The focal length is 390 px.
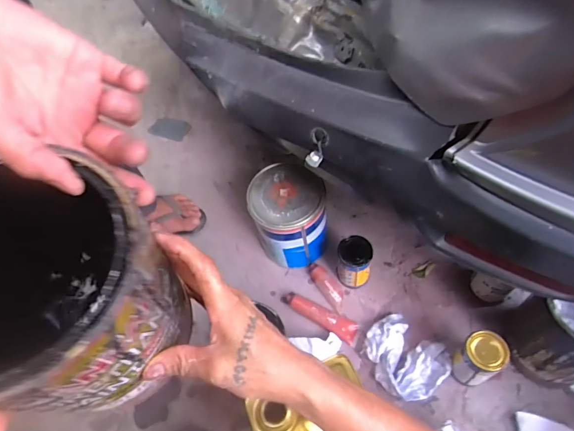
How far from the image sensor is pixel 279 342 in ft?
1.107

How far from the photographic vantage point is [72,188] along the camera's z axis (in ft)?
0.846

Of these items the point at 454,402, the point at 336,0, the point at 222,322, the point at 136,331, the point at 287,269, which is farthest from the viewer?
the point at 287,269

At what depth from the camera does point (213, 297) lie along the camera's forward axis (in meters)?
0.316

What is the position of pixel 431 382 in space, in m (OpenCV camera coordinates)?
(0.282, 0.326, 0.769)

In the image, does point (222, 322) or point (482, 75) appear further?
point (482, 75)

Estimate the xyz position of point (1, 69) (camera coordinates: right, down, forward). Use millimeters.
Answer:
(-184, -94, 256)

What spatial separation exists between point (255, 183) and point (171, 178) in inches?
16.07

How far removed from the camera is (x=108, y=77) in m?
0.300

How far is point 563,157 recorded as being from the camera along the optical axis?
57.0 cm

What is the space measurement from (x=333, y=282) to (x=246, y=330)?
57.7 centimetres

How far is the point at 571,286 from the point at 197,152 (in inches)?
36.53

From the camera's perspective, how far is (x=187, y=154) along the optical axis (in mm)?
1130

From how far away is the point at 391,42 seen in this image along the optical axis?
483 millimetres

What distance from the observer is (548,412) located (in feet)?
2.516

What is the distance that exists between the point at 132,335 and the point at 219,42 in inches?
18.93

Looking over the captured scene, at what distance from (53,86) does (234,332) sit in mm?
228

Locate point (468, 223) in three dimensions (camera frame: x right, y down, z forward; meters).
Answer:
(0.221, 0.010, 0.478)

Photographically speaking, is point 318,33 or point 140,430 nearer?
point 318,33

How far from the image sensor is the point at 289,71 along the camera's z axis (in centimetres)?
56.5

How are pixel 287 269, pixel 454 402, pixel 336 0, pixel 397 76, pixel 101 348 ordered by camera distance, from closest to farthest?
pixel 101 348, pixel 397 76, pixel 336 0, pixel 454 402, pixel 287 269

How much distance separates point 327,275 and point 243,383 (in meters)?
0.589

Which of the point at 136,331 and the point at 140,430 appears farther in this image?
the point at 140,430
